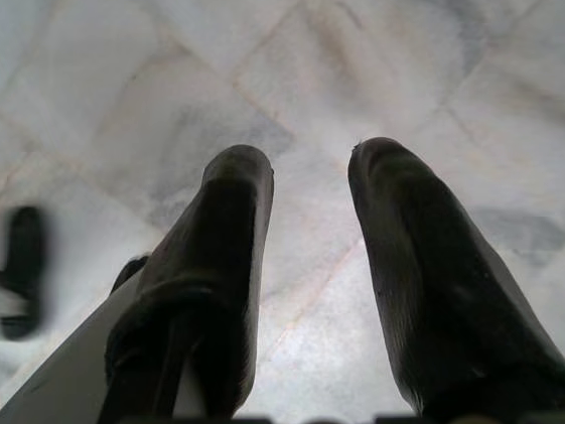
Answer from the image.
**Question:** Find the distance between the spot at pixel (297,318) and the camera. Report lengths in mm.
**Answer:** 684mm

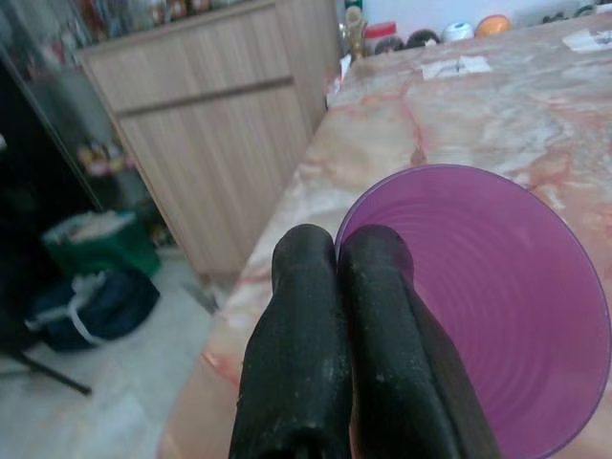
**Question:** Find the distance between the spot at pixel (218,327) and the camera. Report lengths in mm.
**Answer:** 266mm

